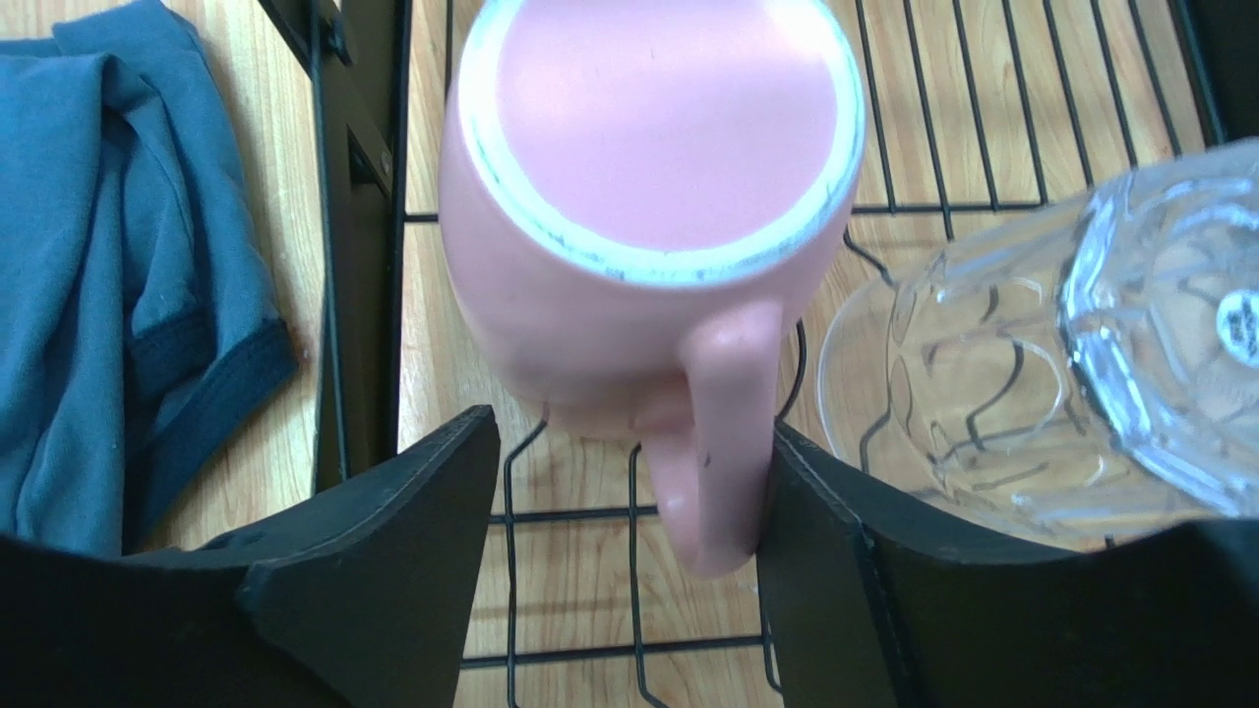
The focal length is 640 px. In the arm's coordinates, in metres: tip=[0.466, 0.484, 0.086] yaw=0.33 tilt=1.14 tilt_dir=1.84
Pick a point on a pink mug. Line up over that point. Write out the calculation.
Pink mug: at (651, 192)
Spot straight below the gripper: (618, 424)
Gap right in the picture ≈ -0.005 m (as if seen from straight overhead; perspective puts the point's pixel right of the landing spot)
Gap up in the picture ≈ 0.021 m
Picture right, in the arm's axes = (cos(yaw), sin(yaw)) = (cos(0.33), sin(0.33)) = (0.946, 0.324)
Picture up, in the arm's axes = (-sin(yaw), cos(yaw)) = (-0.324, 0.946)
Move = gap right · picture right + gap up · picture up = -0.005 · (0.946, 0.324) + 0.021 · (-0.324, 0.946) = (-0.012, 0.018) m
Goal = tip + move = (0.466, 0.484) + (-0.012, 0.018) = (0.454, 0.502) m
Distance to move = √((-0.012)² + 0.018²) = 0.022 m
Lined up before the move (within 0.02 m)? 0.022 ≥ 0.02, so no
